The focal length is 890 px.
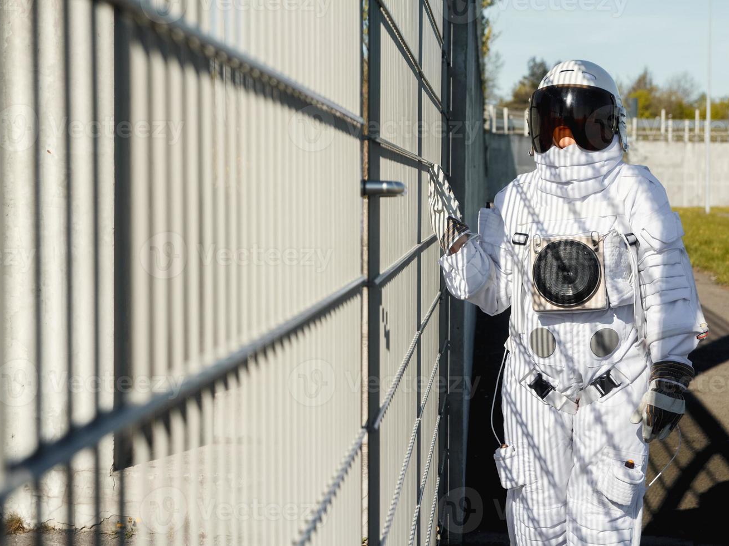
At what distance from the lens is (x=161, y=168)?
790mm

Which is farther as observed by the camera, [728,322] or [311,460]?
[728,322]

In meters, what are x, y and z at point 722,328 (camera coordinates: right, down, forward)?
(4.61, 0.72, 11.56)

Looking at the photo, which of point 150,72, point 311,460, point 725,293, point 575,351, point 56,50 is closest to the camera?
point 56,50

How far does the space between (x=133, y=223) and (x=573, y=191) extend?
2875 millimetres

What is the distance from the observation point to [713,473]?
5775 mm

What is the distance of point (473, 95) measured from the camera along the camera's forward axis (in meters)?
6.75

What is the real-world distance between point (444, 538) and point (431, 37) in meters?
2.51

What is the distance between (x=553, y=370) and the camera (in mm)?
3416

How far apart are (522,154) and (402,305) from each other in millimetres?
36393

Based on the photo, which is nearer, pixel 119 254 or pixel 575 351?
pixel 119 254

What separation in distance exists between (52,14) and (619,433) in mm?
3097

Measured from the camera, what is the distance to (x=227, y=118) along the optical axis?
96 centimetres

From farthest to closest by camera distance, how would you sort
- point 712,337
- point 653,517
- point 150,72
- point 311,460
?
1. point 712,337
2. point 653,517
3. point 311,460
4. point 150,72

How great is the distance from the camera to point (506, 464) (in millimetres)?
3570

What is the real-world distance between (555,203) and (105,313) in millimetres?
2953

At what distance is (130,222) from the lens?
72cm

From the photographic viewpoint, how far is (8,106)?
0.54 m

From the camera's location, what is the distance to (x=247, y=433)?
3.40 ft

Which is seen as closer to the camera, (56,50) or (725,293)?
(56,50)

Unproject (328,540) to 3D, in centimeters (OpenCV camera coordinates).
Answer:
(-6, 45, 148)

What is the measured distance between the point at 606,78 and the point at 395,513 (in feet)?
6.55

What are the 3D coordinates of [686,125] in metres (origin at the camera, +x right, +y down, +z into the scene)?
(17.38, -8.00, 48.41)
